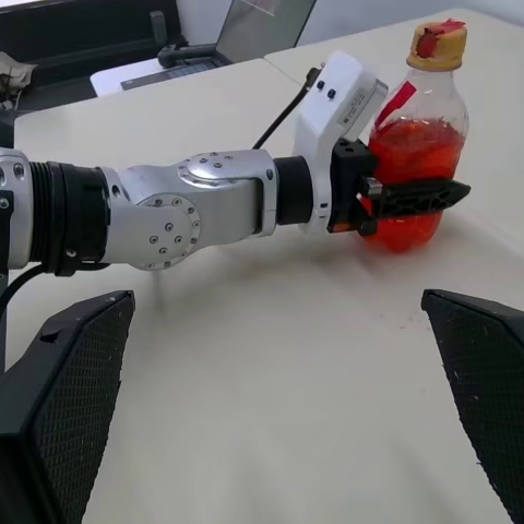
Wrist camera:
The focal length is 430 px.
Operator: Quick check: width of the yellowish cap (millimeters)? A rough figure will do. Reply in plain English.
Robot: Measured across, the yellowish cap comes to 31 millimeters.
